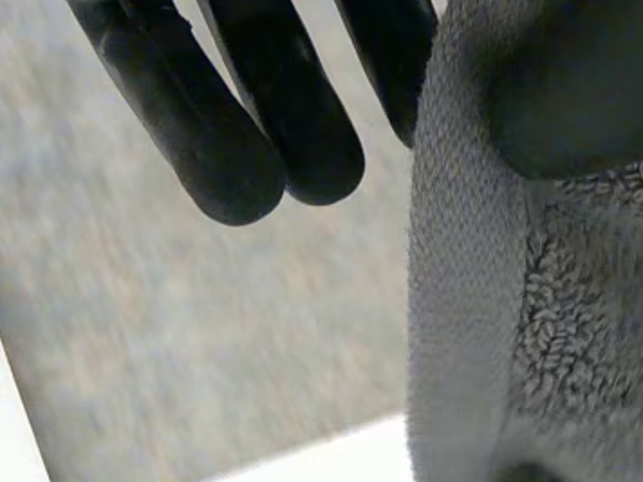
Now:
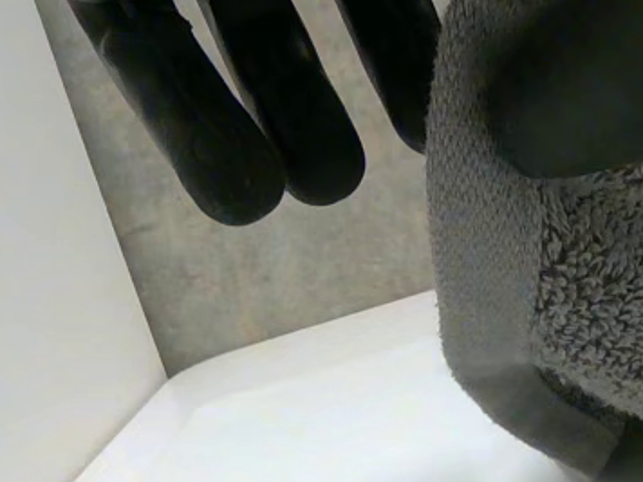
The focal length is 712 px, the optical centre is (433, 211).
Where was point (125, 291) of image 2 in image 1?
[24, 446]
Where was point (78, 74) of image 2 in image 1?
out of view
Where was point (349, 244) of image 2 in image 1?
[273, 381]
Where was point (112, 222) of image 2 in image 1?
[14, 368]
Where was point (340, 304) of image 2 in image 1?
[264, 446]
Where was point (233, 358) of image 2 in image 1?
out of view
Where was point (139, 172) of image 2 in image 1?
[45, 312]
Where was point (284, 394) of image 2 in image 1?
out of view
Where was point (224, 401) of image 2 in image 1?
out of view
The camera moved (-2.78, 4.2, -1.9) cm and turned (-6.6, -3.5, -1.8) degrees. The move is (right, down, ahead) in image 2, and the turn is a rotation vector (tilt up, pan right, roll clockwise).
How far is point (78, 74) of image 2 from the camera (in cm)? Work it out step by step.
In image 1: out of view, so can't triangulate
Depth ≈ 63.7 cm
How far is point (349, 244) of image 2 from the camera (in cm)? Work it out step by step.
In image 1: (273, 381)
Lens distortion: small
Corrected for the turn = (273, 381) rotated by (6.6, 3.5, 1.8) degrees = (317, 291)
Disparity in y = 291 - 244 = 47 px
Pixels from centre = 291 - 211 = 80 px
Depth = (focal length × move down - pixels from centre × move ahead) / disparity = (712 × 4.2 - 80 × (-1.9)) / 47 = (2990.4 - (-152)) / 47 = 3142.4 / 47 = 66.9 cm
